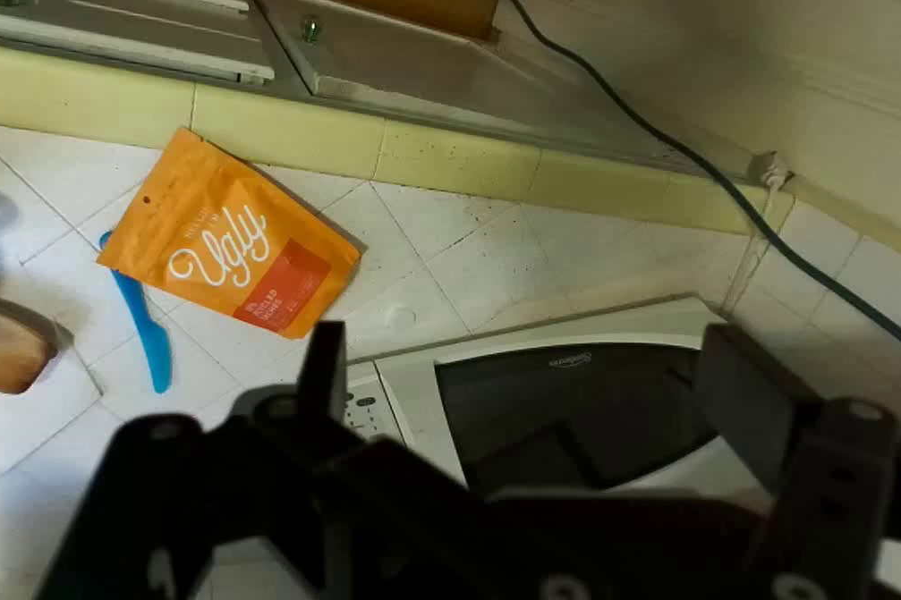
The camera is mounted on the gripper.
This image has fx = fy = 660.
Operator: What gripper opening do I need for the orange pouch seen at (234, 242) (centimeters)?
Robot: It measures about 11.9 cm.
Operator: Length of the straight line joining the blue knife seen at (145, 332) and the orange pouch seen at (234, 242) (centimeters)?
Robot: It's about 14.5 cm.
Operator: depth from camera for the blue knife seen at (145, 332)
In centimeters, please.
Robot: About 59.3 cm.
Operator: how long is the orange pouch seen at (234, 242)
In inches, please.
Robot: I make the orange pouch seen at (234, 242) about 7.5 in.
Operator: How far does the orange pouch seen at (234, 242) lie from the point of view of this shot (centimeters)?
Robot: Approximately 52.0 cm.
